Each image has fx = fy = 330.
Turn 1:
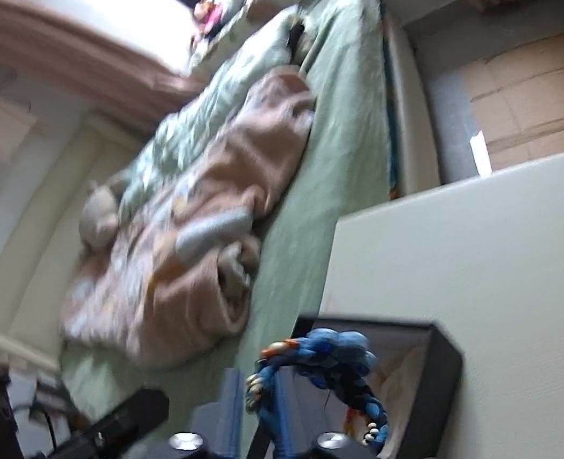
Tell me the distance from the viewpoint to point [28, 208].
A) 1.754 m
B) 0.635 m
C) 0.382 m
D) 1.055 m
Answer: A
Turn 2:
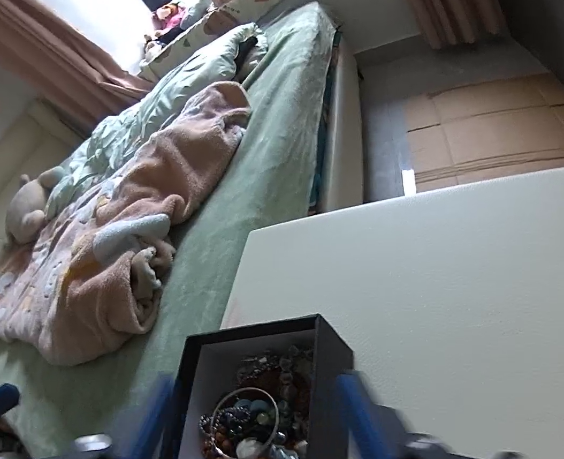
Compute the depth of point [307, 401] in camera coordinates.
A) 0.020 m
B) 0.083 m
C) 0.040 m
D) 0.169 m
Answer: D
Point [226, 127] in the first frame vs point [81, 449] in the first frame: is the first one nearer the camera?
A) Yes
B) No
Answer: B
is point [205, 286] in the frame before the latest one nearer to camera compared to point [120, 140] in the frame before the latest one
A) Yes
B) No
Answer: A
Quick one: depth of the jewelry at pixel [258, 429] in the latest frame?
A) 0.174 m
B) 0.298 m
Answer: A
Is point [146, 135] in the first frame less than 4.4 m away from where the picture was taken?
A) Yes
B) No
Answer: A
